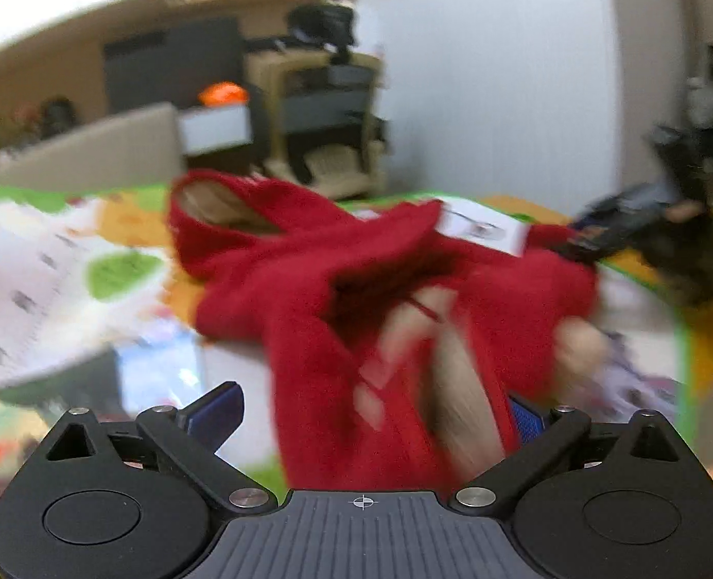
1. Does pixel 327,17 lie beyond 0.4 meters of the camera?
yes
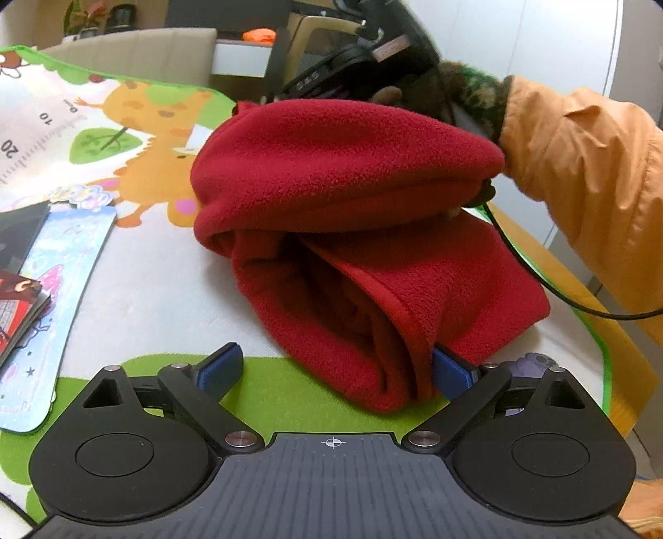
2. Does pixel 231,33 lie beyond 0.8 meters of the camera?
yes
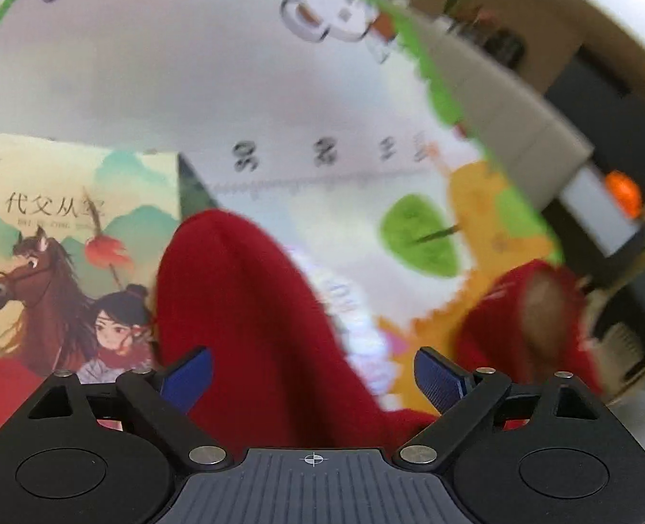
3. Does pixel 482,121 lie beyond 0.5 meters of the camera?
yes
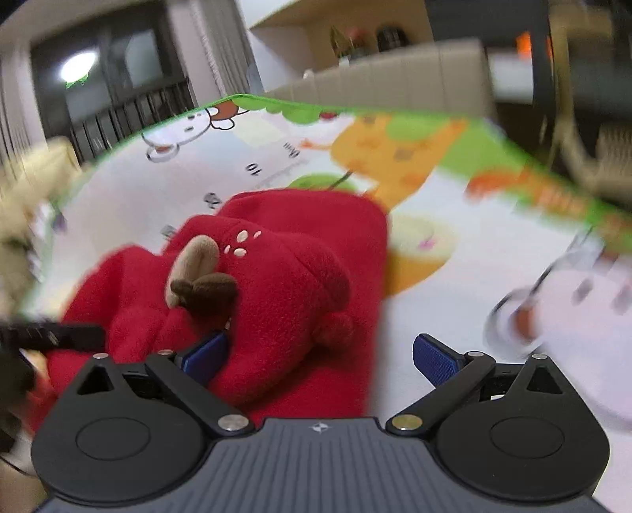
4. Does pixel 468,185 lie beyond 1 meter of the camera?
no
